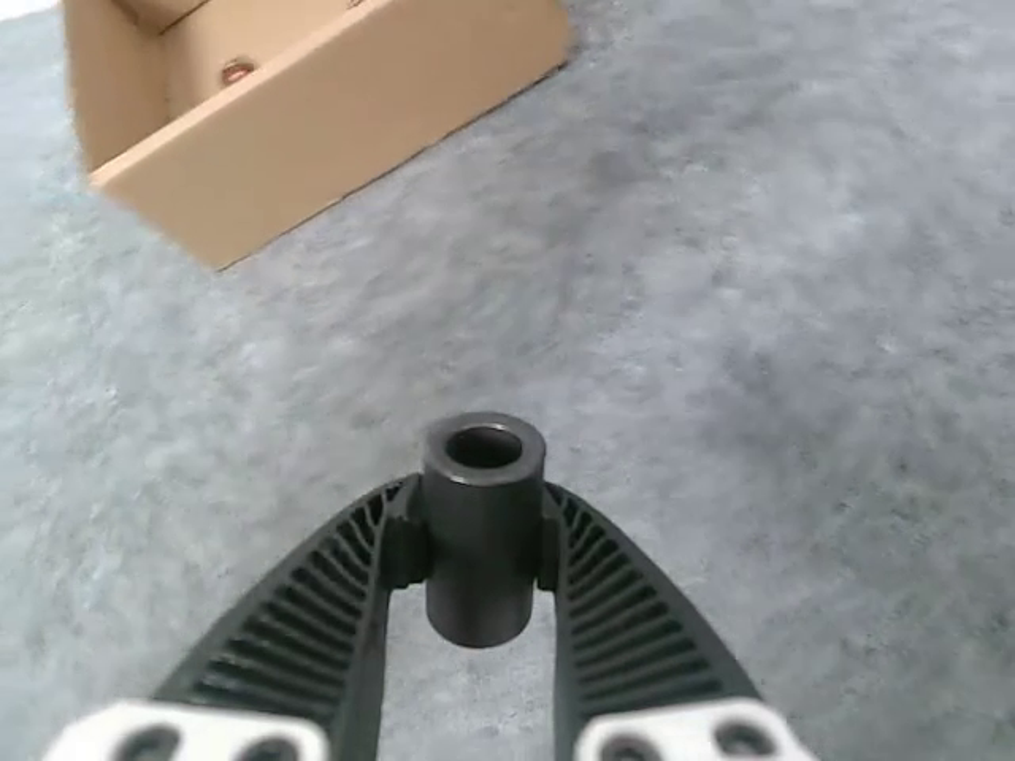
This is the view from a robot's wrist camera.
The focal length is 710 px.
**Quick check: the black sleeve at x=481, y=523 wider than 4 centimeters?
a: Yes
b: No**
b

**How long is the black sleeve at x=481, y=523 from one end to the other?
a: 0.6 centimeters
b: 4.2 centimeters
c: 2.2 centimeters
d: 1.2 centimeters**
b

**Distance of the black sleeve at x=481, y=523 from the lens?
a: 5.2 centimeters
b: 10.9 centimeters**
b

